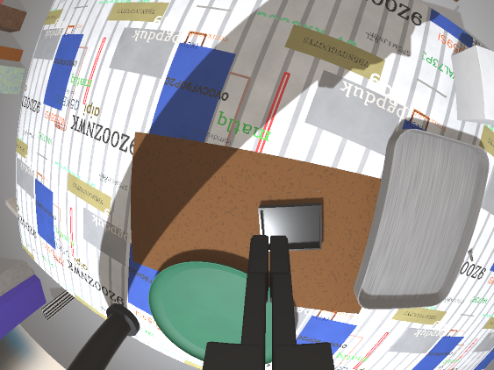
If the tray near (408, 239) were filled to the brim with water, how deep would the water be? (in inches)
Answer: 1.0 inches.
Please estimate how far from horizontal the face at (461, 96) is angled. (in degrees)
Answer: 90 deg.
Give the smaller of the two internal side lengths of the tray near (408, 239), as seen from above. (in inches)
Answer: 7.3 inches.
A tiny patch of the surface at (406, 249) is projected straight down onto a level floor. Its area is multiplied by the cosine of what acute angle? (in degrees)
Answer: 0 deg.
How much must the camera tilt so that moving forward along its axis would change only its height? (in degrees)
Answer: 16 deg.
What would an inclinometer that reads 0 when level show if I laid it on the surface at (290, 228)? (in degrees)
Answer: 0 deg.
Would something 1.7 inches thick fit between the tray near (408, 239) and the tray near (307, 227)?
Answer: Yes.
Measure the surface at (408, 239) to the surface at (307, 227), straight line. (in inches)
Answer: 6.5 inches.
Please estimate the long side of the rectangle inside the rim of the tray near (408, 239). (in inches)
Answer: 11.0 inches.
